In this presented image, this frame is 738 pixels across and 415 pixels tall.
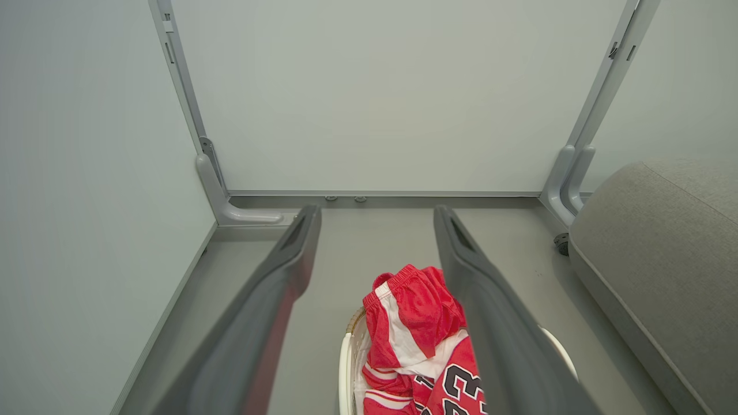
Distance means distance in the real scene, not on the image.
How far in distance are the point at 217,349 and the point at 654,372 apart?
71.5cm

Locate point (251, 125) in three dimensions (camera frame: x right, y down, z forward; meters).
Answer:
(-0.289, -0.177, 0.688)

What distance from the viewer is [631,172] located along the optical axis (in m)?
0.529

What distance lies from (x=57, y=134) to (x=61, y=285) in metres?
0.171

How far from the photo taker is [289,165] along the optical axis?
75.8cm

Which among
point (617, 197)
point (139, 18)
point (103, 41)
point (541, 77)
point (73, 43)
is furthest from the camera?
point (541, 77)

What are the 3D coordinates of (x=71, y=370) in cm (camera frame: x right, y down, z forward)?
(-35.2, 20.5, 30.4)

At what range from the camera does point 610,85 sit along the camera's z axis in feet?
2.280

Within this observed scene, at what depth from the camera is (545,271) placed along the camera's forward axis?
27.93 inches

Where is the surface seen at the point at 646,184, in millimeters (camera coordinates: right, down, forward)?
(504, -25, 492)

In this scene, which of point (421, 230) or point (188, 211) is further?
point (421, 230)

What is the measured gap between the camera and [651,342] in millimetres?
449

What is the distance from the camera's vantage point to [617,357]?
21.10 inches

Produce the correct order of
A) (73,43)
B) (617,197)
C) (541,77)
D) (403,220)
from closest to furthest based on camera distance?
(73,43) → (617,197) → (541,77) → (403,220)

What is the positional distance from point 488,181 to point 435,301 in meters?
0.524

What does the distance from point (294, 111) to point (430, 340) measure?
0.564 meters

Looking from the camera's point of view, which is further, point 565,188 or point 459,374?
point 565,188

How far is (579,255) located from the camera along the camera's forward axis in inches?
24.24

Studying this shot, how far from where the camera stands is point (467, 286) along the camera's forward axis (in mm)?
78

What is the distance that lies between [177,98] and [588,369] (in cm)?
93.5

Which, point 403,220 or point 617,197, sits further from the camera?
point 403,220

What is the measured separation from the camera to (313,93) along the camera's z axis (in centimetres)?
65.5

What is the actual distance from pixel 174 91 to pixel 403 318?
0.561 metres
